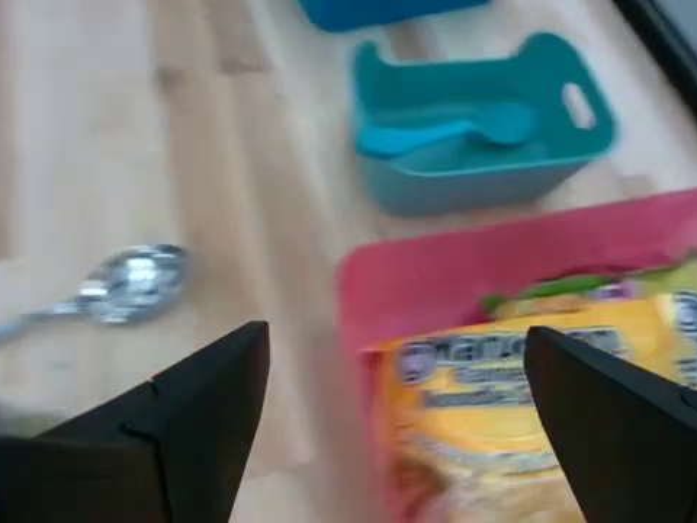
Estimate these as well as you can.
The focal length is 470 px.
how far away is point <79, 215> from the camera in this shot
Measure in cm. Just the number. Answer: 27.6
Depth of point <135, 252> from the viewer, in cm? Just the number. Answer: 25.1
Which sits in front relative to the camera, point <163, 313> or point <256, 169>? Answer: point <163, 313>
